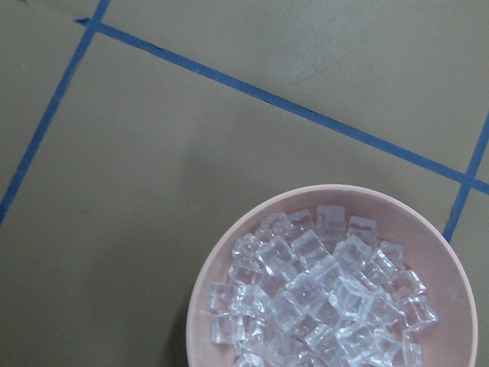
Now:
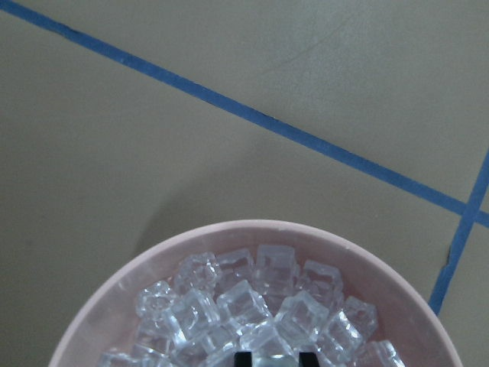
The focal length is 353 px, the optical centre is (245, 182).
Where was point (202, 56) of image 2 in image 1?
[259, 65]
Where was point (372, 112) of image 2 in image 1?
[392, 105]
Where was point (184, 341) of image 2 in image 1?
[271, 272]
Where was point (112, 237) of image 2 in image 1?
[198, 207]
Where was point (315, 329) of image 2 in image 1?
[363, 261]
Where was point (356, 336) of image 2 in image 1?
[391, 265]
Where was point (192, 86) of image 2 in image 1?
[253, 89]
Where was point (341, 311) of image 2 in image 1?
[379, 250]
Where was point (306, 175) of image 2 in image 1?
[343, 156]
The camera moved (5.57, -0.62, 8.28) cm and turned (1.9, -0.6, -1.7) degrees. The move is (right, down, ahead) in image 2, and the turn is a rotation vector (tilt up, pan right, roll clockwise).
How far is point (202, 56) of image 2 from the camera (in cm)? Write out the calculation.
In image 1: (259, 65)
Lens distortion: small
With the camera's turn undone = (259, 65) rotated by (-1.9, 0.6, 1.7) degrees = (266, 78)
Parallax in x = 266 - 202 = 64 px
Pixels from centre = 266 - 245 = 21 px
Depth = (focal length * move right - pixels from centre * move ahead) / parallax = (353 * 5.57 - 21 * 8.28) / 64 = (1966.21 - 173.88) / 64 = 1792.33 / 64 = 28.0 cm
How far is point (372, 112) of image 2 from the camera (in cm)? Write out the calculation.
In image 1: (392, 105)
Lens distortion: small
With the camera's turn undone = (392, 105) rotated by (-1.9, 0.6, 1.7) degrees = (397, 121)
Parallax in x = 397 - 372 = 25 px
Pixels from centre = 397 - 245 = 152 px
Depth = (focal length * move right - pixels from centre * move ahead) / parallax = (353 * 5.57 - 152 * 8.28) / 25 = (1966.21 - 1258.56) / 25 = 707.65 / 25 = 28.3 cm
